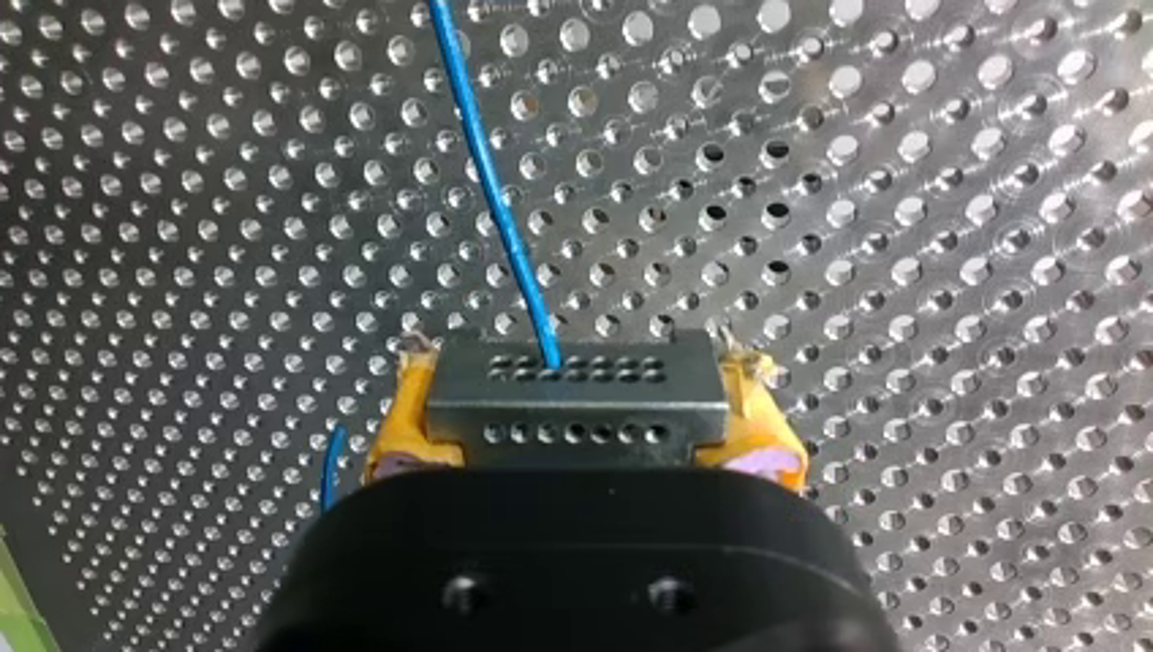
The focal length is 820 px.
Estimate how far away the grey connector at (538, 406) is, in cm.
11.8
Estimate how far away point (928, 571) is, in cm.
31.0
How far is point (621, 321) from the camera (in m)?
0.293
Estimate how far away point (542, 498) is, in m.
0.085
